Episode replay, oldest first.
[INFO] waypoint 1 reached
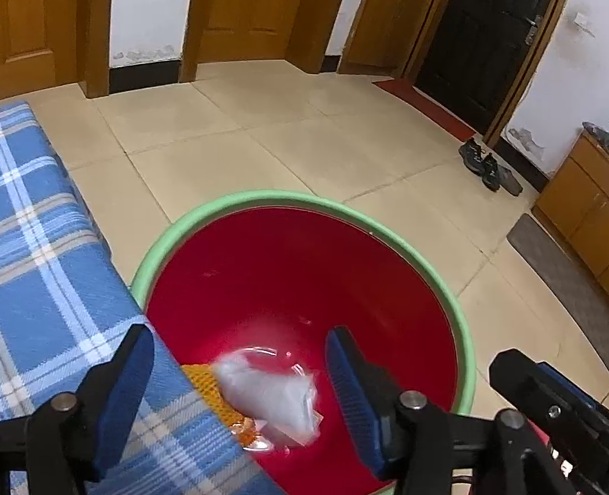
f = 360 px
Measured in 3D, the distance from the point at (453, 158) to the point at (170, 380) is 201 cm.
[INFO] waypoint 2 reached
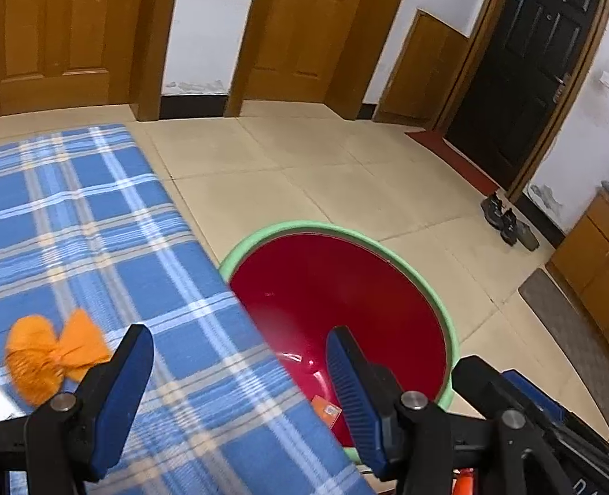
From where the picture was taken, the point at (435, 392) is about 30 cm away.
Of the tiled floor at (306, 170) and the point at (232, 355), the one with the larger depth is the tiled floor at (306, 170).
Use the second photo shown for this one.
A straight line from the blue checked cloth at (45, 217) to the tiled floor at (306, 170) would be 139 cm long.
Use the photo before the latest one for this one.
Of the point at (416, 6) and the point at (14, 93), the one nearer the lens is the point at (14, 93).
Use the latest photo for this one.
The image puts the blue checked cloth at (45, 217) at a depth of 24 cm.
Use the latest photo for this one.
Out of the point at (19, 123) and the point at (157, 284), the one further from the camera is the point at (19, 123).
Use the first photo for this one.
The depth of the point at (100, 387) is 7 cm.
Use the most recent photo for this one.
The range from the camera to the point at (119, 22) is 120 cm.
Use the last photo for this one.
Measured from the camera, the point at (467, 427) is 7 cm away.
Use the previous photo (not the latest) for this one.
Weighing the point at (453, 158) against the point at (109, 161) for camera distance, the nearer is the point at (109, 161).
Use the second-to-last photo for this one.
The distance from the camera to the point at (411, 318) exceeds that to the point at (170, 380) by 15 cm.
